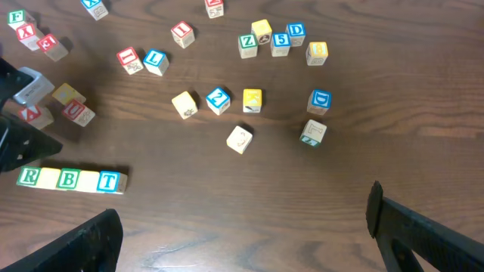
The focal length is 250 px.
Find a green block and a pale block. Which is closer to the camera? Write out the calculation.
Green block: at (27, 180), depth ≈ 36.4 cm
Pale block: at (184, 102), depth ≈ 40.4 cm
Compare the depths: 36.4 < 40.4
Answer: green block
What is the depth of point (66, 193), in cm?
38.9
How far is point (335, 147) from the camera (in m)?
0.416
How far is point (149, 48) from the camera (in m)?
0.471
